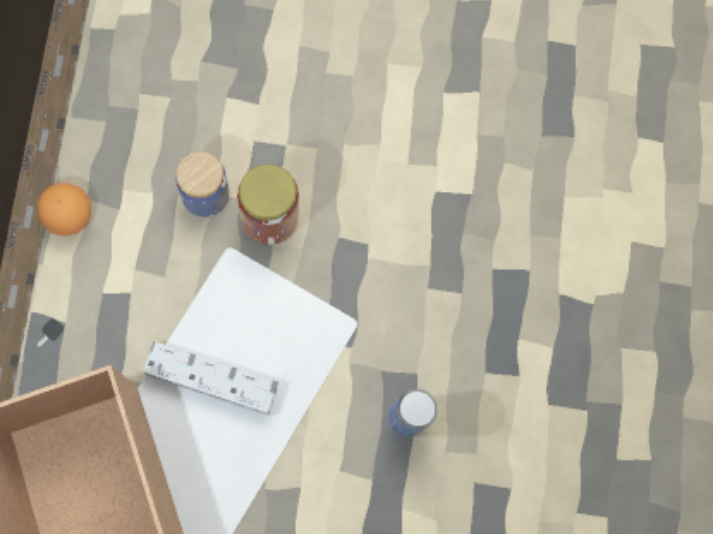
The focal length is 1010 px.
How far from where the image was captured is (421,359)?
1.495 m

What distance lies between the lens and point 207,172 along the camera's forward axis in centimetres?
143.7

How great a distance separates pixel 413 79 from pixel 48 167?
3.976 ft

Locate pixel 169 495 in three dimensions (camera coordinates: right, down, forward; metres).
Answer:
(-0.262, 0.321, 1.396)

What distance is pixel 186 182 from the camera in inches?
56.36

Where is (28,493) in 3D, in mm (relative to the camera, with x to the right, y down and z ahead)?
(-469, 326, 1408)

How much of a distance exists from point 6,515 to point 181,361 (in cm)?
32.3

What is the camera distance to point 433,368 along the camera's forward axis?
149.3cm

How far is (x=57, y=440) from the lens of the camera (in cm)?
142.9

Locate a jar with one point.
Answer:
(201, 184)

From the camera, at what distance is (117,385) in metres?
1.246

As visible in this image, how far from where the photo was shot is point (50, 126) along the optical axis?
2486mm

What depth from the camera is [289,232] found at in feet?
4.913

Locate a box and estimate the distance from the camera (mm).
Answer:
(210,378), 1429 mm
